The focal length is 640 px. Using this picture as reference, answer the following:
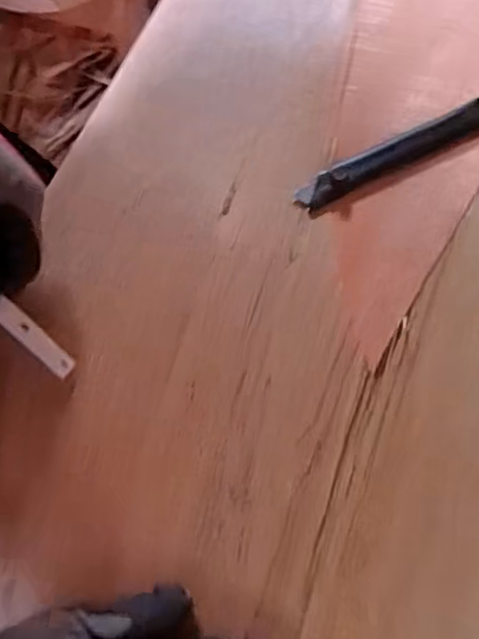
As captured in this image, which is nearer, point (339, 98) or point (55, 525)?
point (55, 525)

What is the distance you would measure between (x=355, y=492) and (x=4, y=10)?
1.310 metres

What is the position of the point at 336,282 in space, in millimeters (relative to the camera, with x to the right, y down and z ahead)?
(61, -24, 399)

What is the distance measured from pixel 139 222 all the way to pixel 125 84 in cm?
11.6

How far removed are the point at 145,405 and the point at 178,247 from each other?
4.04 inches

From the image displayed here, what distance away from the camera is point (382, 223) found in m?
0.406

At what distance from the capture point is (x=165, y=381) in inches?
15.47

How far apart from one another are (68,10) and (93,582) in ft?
3.987

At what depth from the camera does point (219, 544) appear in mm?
366

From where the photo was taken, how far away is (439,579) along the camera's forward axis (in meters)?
0.359

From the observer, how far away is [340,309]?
15.50 inches

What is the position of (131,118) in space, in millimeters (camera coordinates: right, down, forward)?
(-78, -144, 448)

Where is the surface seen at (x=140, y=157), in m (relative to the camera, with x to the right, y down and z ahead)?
(-0.069, -0.112, 0.434)

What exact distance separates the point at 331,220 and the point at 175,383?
0.471ft

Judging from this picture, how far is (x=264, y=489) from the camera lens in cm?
37.3

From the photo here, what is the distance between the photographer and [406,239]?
1.320 ft

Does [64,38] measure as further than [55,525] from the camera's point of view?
Yes

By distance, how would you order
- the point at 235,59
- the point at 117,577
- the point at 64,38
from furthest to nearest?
the point at 64,38 > the point at 235,59 > the point at 117,577

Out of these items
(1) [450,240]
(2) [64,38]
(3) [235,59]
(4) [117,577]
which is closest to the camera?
(4) [117,577]

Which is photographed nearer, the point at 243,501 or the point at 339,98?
the point at 243,501

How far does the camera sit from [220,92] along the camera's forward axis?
17.84 inches

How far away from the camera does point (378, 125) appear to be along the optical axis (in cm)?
42.6

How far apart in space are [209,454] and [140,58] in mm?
293
